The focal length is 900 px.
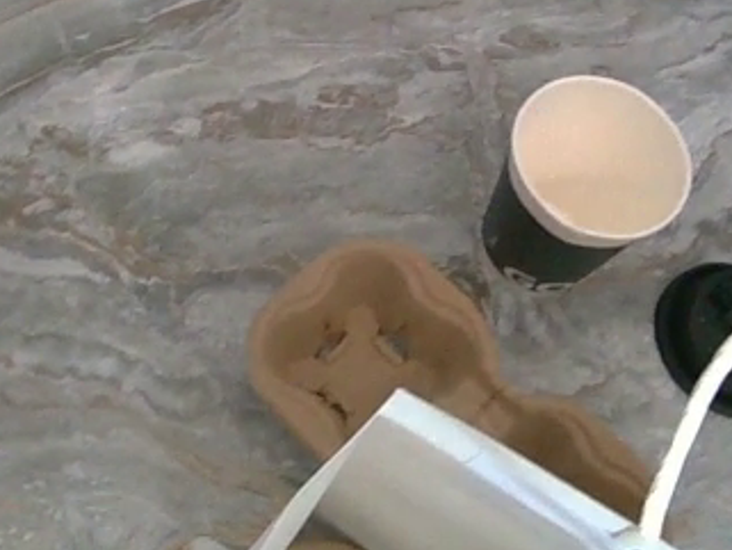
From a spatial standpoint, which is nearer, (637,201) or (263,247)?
(637,201)

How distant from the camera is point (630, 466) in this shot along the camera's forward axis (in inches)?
16.63

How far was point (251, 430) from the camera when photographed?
1.497 feet

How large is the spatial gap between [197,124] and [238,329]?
0.419 feet

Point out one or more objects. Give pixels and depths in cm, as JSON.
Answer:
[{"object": "loose black lid", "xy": [708, 311], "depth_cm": 49.8}, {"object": "dark-walled paper cup", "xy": [594, 176], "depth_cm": 41.5}]

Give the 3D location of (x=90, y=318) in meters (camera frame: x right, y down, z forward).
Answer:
(-0.143, 0.022, 0.465)

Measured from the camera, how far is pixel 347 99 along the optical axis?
1.766 ft

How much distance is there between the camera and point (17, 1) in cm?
53.1

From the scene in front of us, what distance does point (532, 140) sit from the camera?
1.370 ft

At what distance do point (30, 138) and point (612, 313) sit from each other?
34.3 centimetres

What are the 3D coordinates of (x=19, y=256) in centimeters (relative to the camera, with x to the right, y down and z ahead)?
(-18.3, -1.0, 47.1)

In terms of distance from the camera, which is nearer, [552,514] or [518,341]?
[552,514]

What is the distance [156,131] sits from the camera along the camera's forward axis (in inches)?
20.13

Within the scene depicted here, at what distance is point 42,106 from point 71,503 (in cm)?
22.3

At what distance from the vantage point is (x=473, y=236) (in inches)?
20.31

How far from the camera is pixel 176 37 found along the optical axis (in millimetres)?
537

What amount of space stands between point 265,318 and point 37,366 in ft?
0.405

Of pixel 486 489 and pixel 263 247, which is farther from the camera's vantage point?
pixel 263 247
